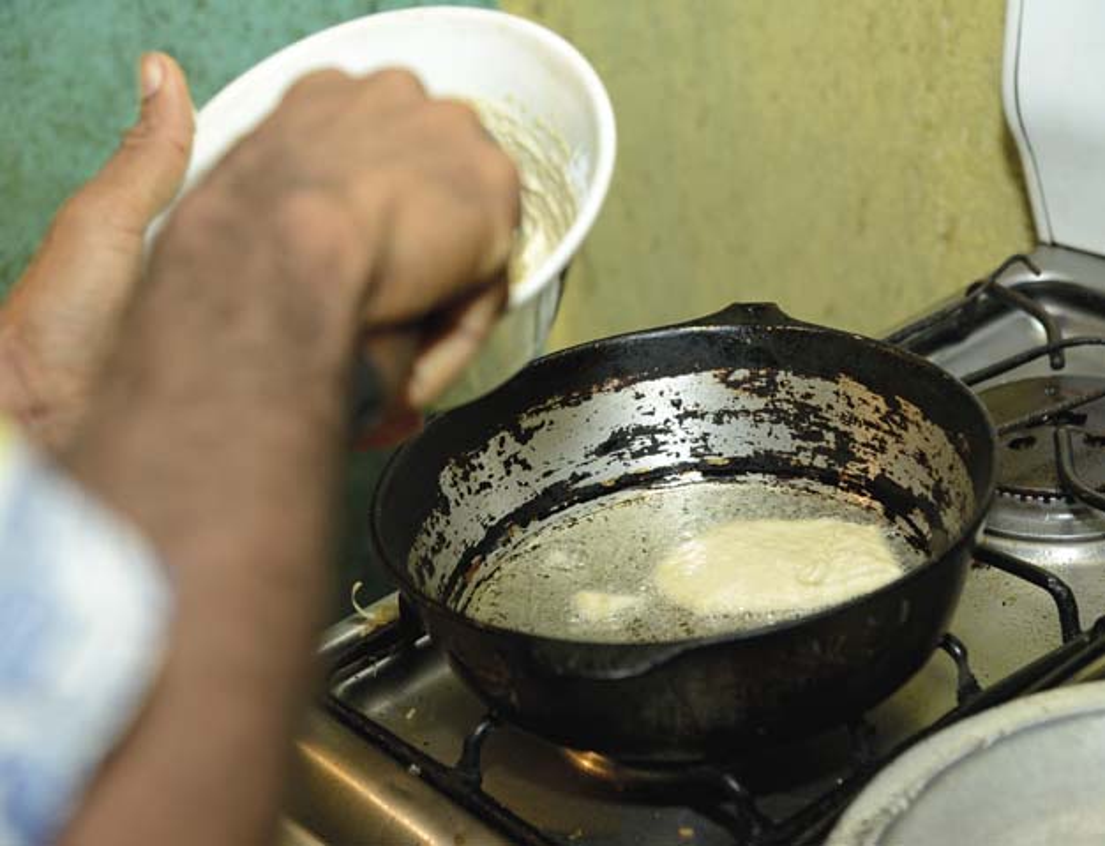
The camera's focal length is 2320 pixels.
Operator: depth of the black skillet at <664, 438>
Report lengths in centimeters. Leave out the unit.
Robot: 110.7
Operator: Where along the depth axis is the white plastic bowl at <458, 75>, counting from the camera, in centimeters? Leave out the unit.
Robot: 90.2
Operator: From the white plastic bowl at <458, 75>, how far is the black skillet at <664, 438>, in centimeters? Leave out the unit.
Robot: 26.5
